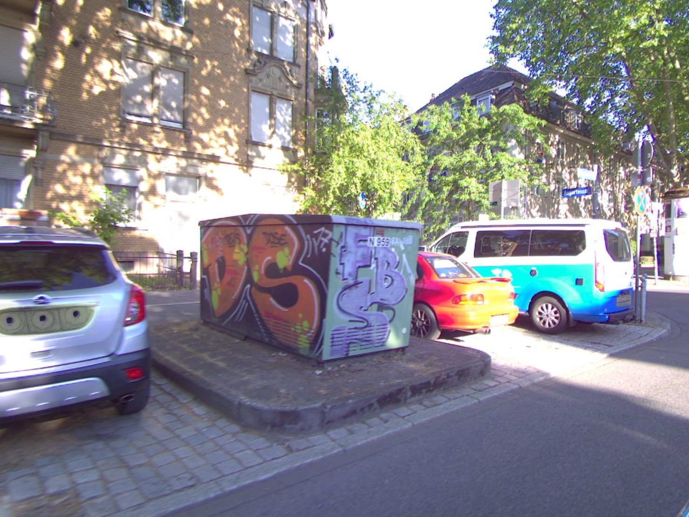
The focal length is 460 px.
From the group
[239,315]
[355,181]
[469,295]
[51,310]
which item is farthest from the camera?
[355,181]

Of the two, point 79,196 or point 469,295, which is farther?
point 79,196

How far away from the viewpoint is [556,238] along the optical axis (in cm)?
871

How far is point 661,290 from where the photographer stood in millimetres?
15573

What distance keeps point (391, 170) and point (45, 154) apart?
10876 millimetres

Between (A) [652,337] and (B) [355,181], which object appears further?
(B) [355,181]

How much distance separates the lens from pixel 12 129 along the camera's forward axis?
43.4 ft

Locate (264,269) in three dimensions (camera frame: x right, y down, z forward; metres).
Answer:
(-0.98, 0.13, 5.73)

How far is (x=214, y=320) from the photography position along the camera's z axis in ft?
22.3

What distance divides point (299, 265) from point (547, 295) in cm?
542

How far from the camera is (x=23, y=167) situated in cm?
1393

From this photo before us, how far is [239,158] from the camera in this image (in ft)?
58.9

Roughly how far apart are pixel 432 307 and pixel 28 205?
1290 centimetres

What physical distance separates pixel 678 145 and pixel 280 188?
1926 cm

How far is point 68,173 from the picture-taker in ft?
47.7

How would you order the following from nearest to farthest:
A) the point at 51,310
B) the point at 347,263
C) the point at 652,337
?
the point at 51,310, the point at 347,263, the point at 652,337

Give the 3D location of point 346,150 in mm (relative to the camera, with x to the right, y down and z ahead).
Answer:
(70, -3866, 17099)

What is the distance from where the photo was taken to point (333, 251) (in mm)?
4635

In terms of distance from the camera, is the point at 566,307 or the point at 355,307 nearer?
the point at 355,307

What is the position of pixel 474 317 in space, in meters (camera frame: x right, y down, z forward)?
(1.93, 0.83, 6.85)

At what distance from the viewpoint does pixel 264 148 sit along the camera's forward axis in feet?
61.9

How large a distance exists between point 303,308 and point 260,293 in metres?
0.91

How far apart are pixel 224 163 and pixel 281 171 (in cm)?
252
